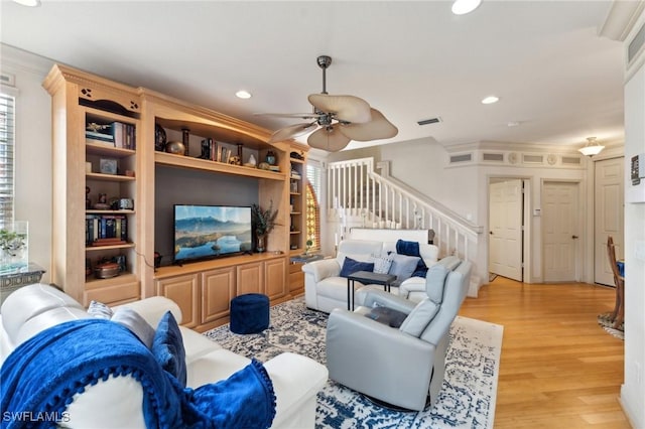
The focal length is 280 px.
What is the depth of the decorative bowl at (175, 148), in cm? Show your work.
Opposite edges: (166, 148), (185, 148)
Actual size: about 20.4 cm
Size in the image = 185 - 166 = 19 px
Depth = focal length * actual size / size in the image = 280 * 20.4 / 19 = 300.6 cm
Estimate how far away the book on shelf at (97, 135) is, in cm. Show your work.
Opposite edges: (85, 134), (113, 139)
Actual size: about 25.0 cm
Size in the image = sqrt((113 - 85)^2 + (139 - 134)^2) = 28 px
Depth = focal length * actual size / size in the image = 280 * 25.0 / 28 = 250.0 cm
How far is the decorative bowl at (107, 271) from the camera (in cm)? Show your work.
Opposite edges: (95, 272), (120, 267)
Actual size: about 23.0 cm
Size in the image = sqrt((120 - 95)^2 + (272 - 267)^2) = 25 px
Depth = focal length * actual size / size in the image = 280 * 23.0 / 25 = 257.6 cm
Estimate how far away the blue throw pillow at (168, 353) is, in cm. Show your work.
Opposite edges: (167, 311), (182, 386)
Actual size: about 33.4 cm
Size in the image = sqrt((182 - 167)^2 + (386 - 311)^2) = 76 px
Depth = focal length * actual size / size in the image = 280 * 33.4 / 76 = 123.1 cm
